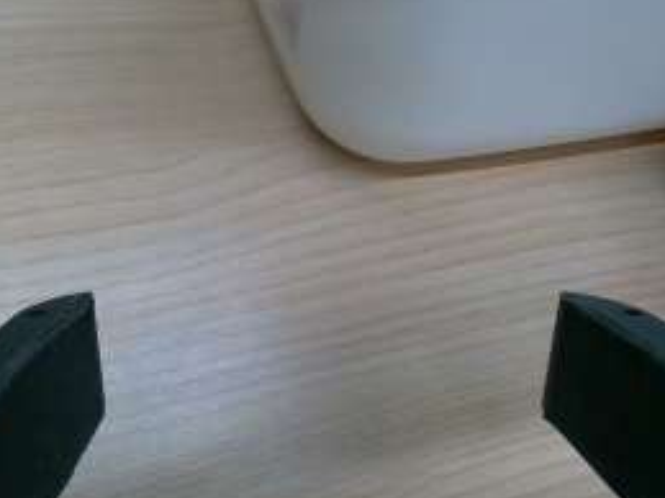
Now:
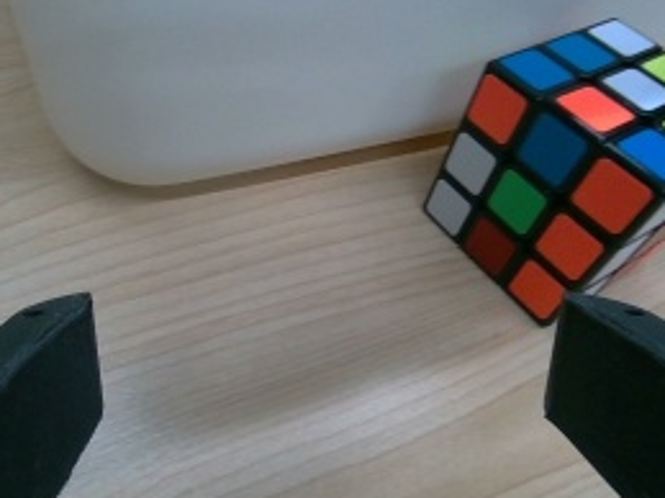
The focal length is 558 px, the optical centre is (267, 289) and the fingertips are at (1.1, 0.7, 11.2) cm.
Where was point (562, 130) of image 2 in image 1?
out of view
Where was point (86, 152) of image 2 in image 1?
[331, 124]
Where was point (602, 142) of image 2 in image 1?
out of view
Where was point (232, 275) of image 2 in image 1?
[479, 266]
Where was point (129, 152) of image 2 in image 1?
[382, 129]
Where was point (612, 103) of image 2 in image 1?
out of view
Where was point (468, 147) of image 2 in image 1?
out of view
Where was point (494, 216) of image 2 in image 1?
out of view
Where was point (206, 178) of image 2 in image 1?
[449, 158]
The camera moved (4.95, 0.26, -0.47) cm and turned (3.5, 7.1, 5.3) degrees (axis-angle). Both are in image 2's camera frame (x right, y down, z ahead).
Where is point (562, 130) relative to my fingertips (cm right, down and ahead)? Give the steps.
Match in image 1: out of view, so can't triangulate
Depth ≈ 13.5 cm
Right of the camera = (x - centre x) × depth / focal length = (562 - 267) × 13.5 / 558 = 7.1 cm
Down from the camera = (y - centre y) × depth / focal length = (130 - 289) × 13.5 / 558 = -3.8 cm
From the fingertips = (right, down, depth) - fingertips = (7.1, -3.8, 13.5) - (1.1, 0.7, 11.2) = (6.0, -4.5, 2.3) cm
Would the fingertips close on that exact spot? no
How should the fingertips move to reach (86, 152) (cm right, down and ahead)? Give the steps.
Match in image 1: (331, 124)
Lens distortion: small
Corrected for the turn = (331, 124) rotated by (-3.5, -7.1, -5.3) degrees = (248, 159)
Disparity in x = 248 - 86 = 162 px
Pixels from centre = 248 - 267 = -19 px
Depth = (focal length × move right - pixels from centre × move ahead) / disparity = (558 × 4.95 - (-19) × (-0.47)) / 162 = (2762.1 - 8.93) / 162 = 2753.17 / 162 = 17.0 cm
Right of the camera = (x - centre x) × depth / focal length = (86 - 267) × 17.0 / 558 = -5.5 cm
Down from the camera = (y - centre y) × depth / focal length = (152 - 289) × 17.0 / 558 = -4.2 cm
From the fingertips = (right, down, depth) - fingertips = (-5.5, -4.2, 17.0) - (1.1, 0.7, 11.2) = (-6.6, -4.9, 5.8) cm
Would the fingertips close on that exact spot? no
